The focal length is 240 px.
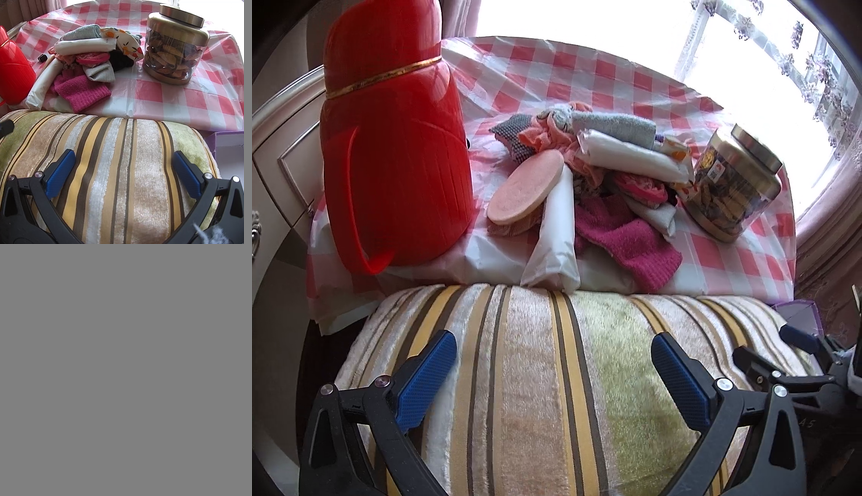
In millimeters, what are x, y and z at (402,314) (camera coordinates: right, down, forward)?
(-109, 37, 142)

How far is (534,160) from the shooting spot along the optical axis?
24.2cm

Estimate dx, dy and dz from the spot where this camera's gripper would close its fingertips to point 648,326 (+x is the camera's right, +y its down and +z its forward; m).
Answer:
(0.065, 0.009, 0.016)

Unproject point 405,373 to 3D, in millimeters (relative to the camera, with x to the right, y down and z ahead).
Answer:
(-56, 42, 69)

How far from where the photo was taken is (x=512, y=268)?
0.709 feet

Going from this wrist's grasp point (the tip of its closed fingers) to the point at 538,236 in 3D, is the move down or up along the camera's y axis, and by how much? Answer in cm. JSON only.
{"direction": "up", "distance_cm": 6.2}

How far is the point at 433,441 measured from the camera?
0.231ft

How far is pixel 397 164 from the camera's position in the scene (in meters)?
0.118

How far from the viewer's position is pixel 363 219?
13.2 centimetres

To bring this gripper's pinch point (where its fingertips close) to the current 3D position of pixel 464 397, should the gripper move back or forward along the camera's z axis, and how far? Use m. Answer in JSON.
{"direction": "back", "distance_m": 0.037}

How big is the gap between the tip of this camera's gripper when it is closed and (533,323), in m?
0.014

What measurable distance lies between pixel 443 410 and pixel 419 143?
0.154 metres

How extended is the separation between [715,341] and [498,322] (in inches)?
6.16

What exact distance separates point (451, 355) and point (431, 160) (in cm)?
12.6

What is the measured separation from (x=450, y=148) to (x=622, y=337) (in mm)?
175

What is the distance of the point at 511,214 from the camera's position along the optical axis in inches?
8.29

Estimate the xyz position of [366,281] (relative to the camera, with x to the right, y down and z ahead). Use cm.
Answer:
(-21.7, 2.2, 20.8)

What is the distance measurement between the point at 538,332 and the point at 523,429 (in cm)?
5.8

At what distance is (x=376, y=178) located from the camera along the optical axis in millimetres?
115

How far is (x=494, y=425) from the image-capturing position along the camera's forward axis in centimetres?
8.3

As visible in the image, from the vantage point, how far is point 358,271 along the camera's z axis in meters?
0.118

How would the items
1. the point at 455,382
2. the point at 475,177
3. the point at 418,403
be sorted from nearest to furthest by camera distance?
1. the point at 418,403
2. the point at 455,382
3. the point at 475,177

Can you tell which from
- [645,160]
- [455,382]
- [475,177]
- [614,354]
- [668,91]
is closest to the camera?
[455,382]

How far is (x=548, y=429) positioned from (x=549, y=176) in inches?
7.87

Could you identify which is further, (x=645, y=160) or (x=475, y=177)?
(x=475, y=177)

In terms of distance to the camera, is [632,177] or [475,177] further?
[475,177]

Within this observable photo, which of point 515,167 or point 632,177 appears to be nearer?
point 632,177
